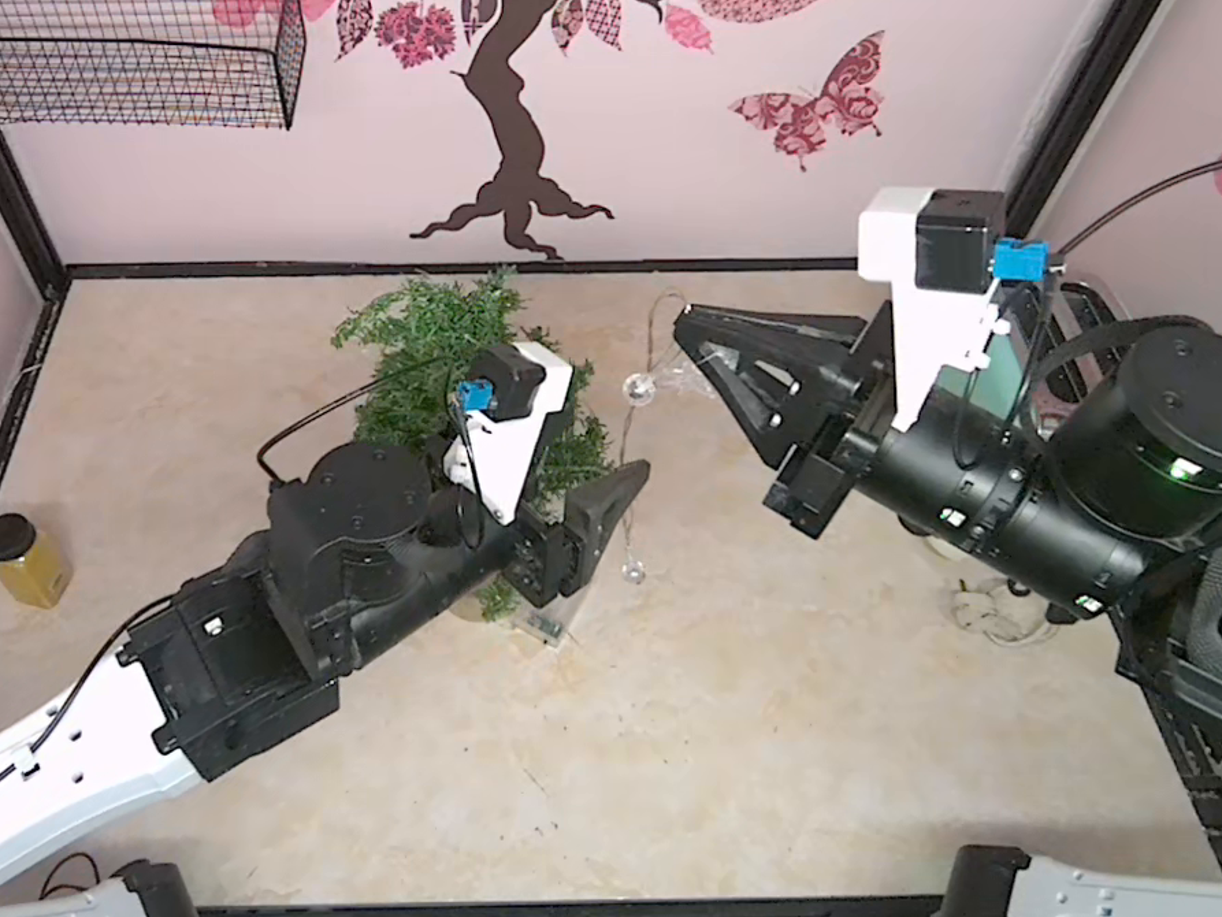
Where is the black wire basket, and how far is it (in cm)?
(80, 21), 97.1 cm
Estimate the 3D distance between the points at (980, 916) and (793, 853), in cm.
17.9
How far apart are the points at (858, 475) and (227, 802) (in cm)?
66.0
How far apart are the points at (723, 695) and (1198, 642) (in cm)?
56.6
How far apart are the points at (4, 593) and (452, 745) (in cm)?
44.4
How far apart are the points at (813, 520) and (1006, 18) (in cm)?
87.9
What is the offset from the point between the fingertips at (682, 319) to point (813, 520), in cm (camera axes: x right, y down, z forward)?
4.5, 8.6, -4.8
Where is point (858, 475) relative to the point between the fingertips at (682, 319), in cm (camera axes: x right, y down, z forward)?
5.5, 6.5, -7.2
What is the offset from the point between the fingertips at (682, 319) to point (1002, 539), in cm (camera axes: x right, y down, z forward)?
11.4, 9.1, -6.8
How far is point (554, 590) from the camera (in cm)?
54.7
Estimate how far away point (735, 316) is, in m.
0.448
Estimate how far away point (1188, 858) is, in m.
0.811
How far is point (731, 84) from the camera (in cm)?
110.1
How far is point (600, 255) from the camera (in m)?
1.253
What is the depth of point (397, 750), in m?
0.864
